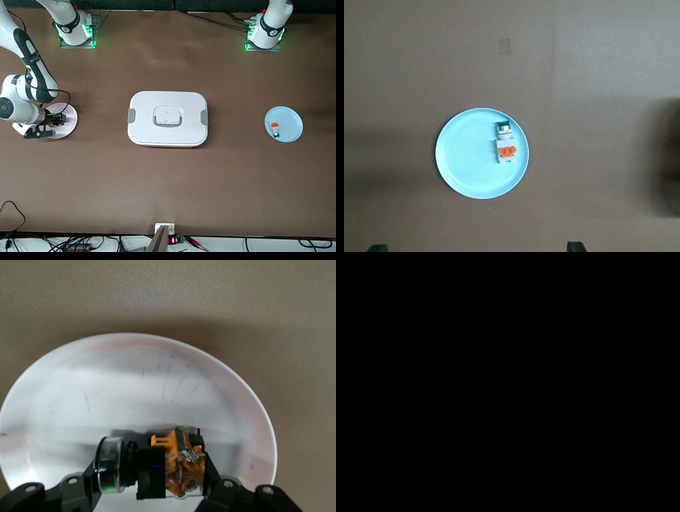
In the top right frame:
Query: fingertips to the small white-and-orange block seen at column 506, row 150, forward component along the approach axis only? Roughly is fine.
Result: roughly 17 inches
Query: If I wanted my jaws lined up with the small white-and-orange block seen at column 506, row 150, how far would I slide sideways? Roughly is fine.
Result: right: 1 inch
